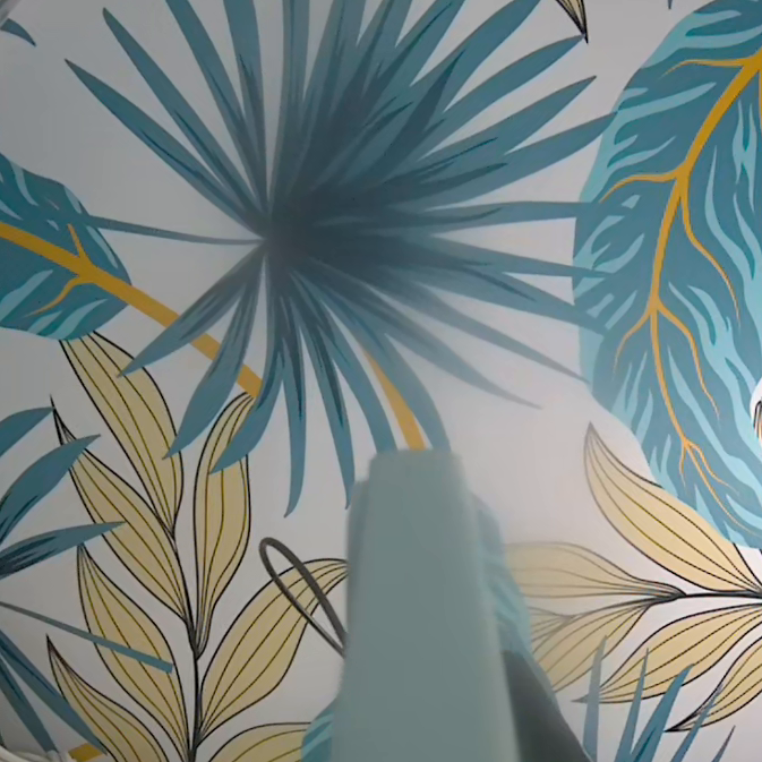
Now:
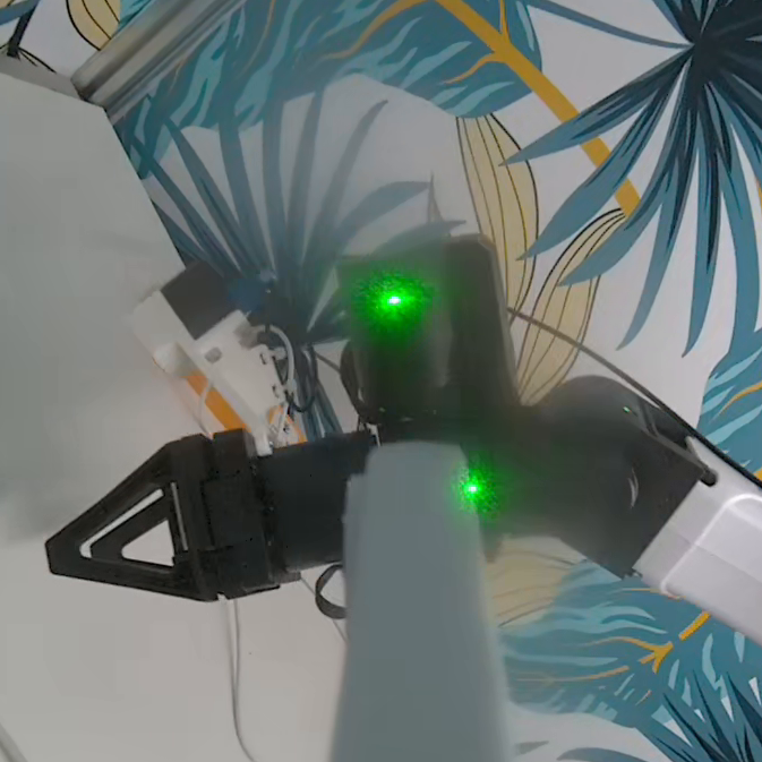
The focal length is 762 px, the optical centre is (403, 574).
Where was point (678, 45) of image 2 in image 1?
[252, 241]
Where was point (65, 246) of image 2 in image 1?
out of view
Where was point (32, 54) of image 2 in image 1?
out of view
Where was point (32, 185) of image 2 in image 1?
out of view
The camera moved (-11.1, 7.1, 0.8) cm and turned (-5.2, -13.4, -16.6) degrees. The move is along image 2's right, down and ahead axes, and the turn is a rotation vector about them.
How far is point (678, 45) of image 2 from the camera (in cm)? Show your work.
Same point in image 1: (252, 241)
Lens distortion: small, but non-square pixels can throw off triangulation
Depth ≈ 59.9 cm
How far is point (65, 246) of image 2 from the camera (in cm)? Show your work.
Same point in image 1: out of view, so can't triangulate
Depth ≈ 55.9 cm
